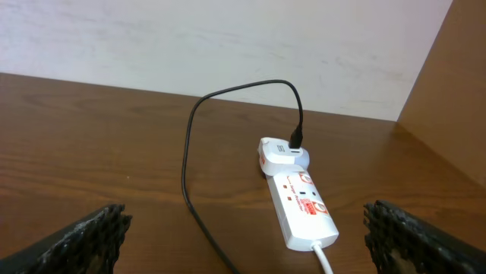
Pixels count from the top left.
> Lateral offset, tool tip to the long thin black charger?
0.08 m right.
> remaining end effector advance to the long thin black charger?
Approx. 0.25 m.
